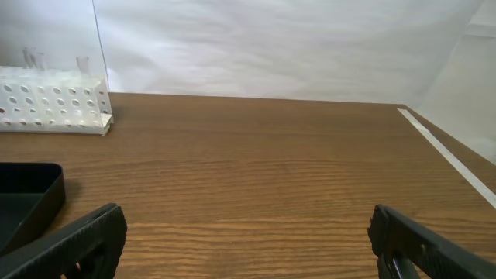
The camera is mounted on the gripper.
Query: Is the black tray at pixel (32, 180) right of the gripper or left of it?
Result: Left.
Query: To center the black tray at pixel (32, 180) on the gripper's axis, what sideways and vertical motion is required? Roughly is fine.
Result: Left 26cm, down 11cm.
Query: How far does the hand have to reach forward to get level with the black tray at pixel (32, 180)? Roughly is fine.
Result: 16cm.
